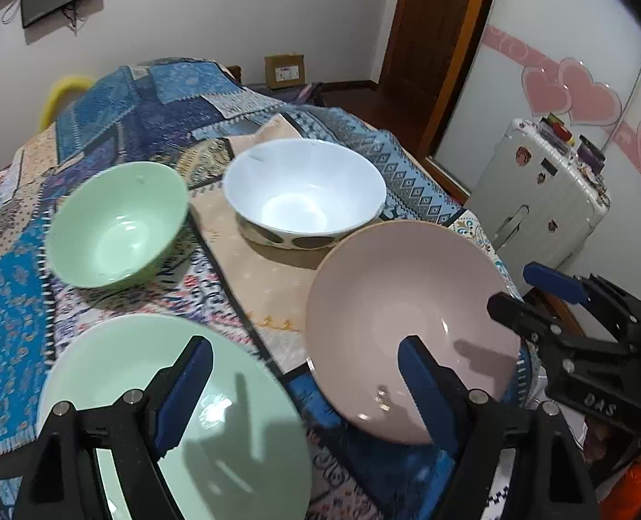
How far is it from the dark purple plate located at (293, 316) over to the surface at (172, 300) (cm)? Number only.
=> dark purple plate not found
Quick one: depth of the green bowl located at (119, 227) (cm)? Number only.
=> 23.3
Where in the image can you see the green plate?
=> (215, 450)
